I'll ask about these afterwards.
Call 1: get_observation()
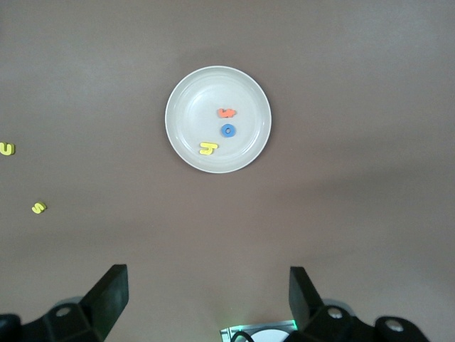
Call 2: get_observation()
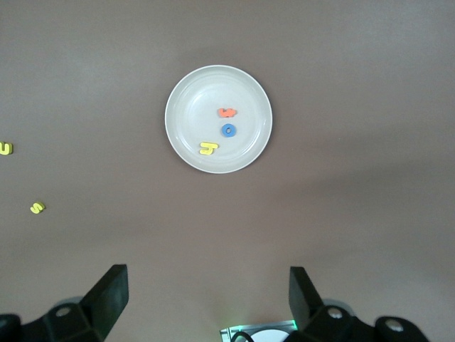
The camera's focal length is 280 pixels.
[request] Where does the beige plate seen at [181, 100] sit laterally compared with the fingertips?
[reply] left by 0.074 meters
